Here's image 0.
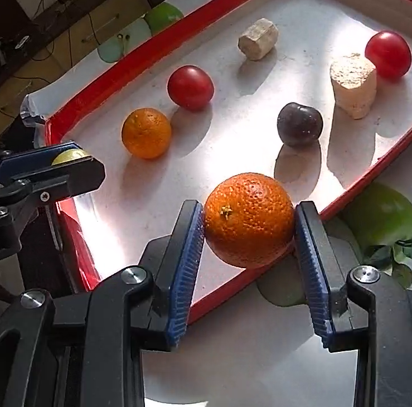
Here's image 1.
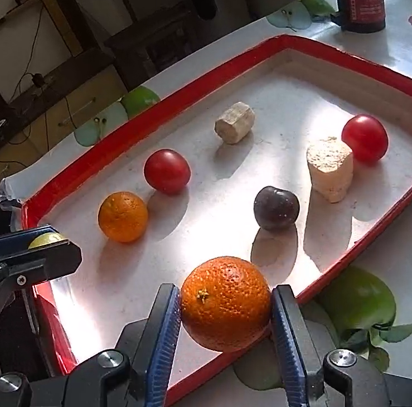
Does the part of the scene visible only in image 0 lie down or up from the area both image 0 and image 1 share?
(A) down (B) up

A

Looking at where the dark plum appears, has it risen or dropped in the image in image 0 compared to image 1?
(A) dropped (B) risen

B

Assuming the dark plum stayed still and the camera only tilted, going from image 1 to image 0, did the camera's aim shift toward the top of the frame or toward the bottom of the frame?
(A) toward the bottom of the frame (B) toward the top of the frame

A

